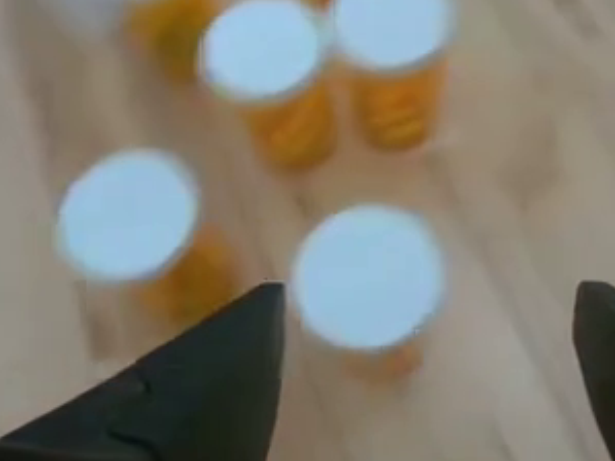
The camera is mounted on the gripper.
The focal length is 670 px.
Given the spot at pixel (70, 19) and the spot at pixel (585, 143), return the one closer to the camera. Answer in JSON.
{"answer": "spot at pixel (585, 143)"}
Kindly provide the distance between the spot at pixel (70, 19) and the spot at pixel (523, 369). Use meters. Answer in JSON.
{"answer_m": 0.273}
Please tell me the depth of the spot at pixel (249, 83) as seen from the camera. Use meters. Answer in JSON.
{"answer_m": 0.233}
Give the depth of the spot at pixel (398, 420) relative to the camera. Use meters. Answer in JSON.
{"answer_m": 0.247}
